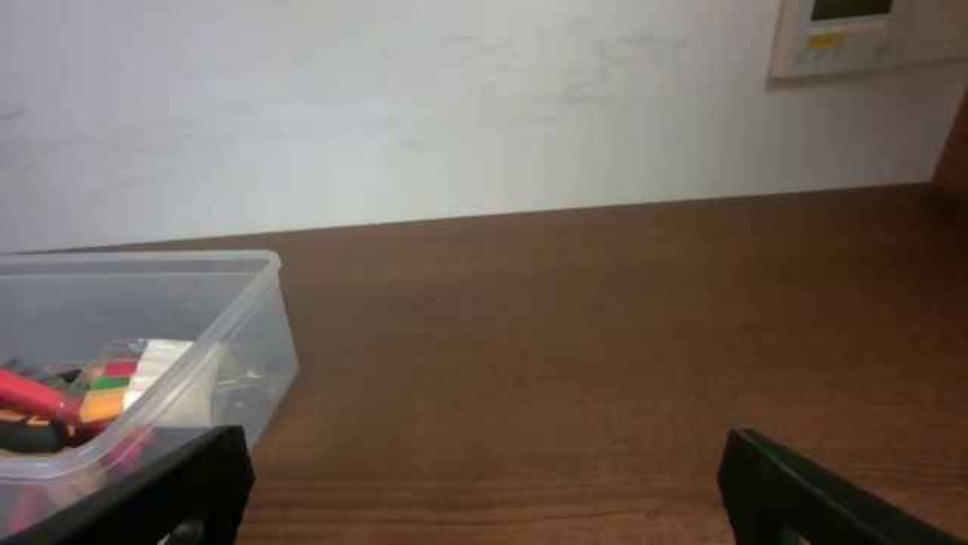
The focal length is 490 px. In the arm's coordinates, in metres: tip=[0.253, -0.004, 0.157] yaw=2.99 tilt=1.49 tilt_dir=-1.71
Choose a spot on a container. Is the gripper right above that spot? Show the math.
Container: at (82, 300)
Going straight down, the gripper lands: below the image
Offset right in the image ≈ -0.336 m
Offset up in the image ≈ 0.264 m
Image right, in the arm's axes = (cos(yaw), sin(yaw)) = (cos(2.99), sin(2.99)) = (-0.989, 0.151)
Image up, in the arm's axes = (-sin(yaw), cos(yaw)) = (-0.151, -0.989)
Move = offset right × image right + offset up × image up = -0.336 × (-0.989, 0.151) + 0.264 × (-0.151, -0.989) = (0.292, -0.312) m
Target = tip + move = (0.253, -0.004) + (0.292, -0.312) = (0.545, -0.316) m
Distance to move = √(0.292² + (-0.312)²) = 0.427 m
Lined up (within 0.02 m)? 0.427 ≥ 0.02, so no
